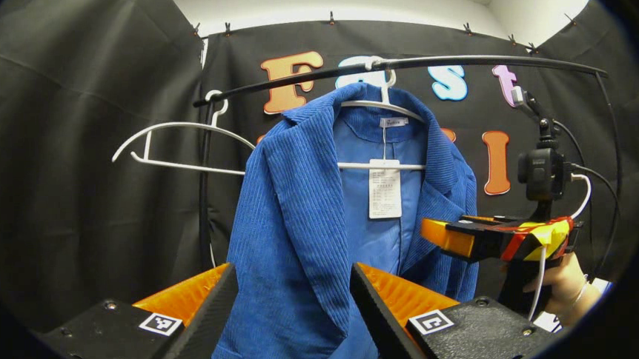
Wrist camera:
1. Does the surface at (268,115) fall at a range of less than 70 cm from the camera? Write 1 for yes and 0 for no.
0
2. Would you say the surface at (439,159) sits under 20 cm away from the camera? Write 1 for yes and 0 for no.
0
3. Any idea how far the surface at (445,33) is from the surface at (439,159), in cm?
about 106.2 cm
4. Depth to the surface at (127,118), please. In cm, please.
about 53.3 cm
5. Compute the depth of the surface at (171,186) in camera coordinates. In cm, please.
about 78.8 cm
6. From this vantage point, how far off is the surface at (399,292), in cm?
about 11.3 cm
